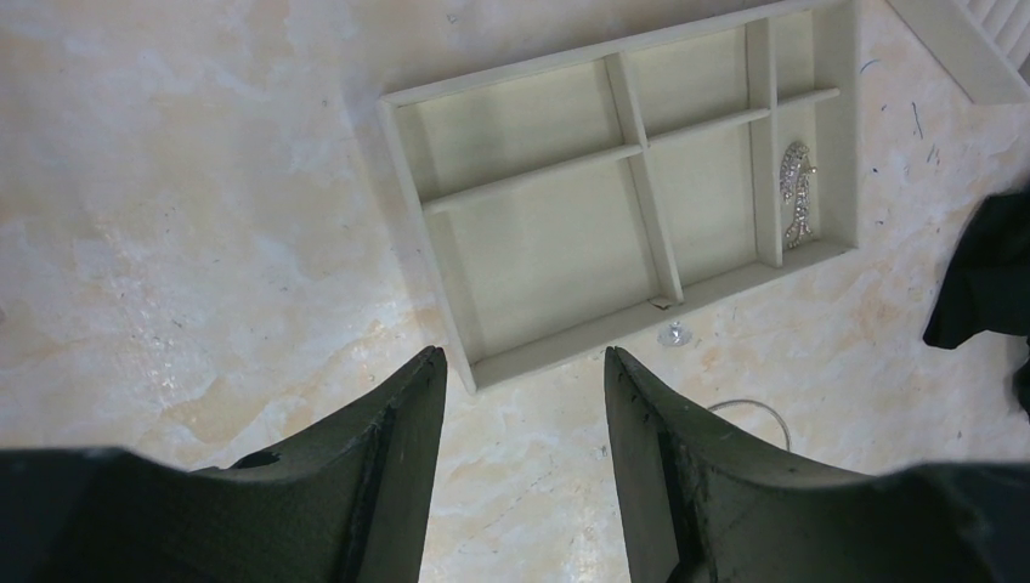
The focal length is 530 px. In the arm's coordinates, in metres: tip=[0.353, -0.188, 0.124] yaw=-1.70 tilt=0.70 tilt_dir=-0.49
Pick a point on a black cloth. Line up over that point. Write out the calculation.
Black cloth: at (985, 288)
Spot straight below the gripper: (459, 283)
Error right in the picture ≈ 0.340 m
Error up in the picture ≈ -0.020 m
Picture right, in the arm's axes = (cos(yaw), sin(yaw)) = (cos(-1.70), sin(-1.70)) = (-0.129, -0.992)
Picture up, in the arm's axes = (-sin(yaw), cos(yaw)) = (0.992, -0.129)
Move = error right * picture right + error up * picture up = 0.340 * (-0.129, -0.992) + (-0.020) * (0.992, -0.129) = (-0.064, -0.335) m
Goal = tip + move = (0.353, -0.188) + (-0.064, -0.335) = (0.289, -0.523) m
Length of the move = sqrt((-0.064)^2 + (-0.335)^2) = 0.341 m
Already lined up (within 0.02 m)? 0.341 >= 0.02, so no
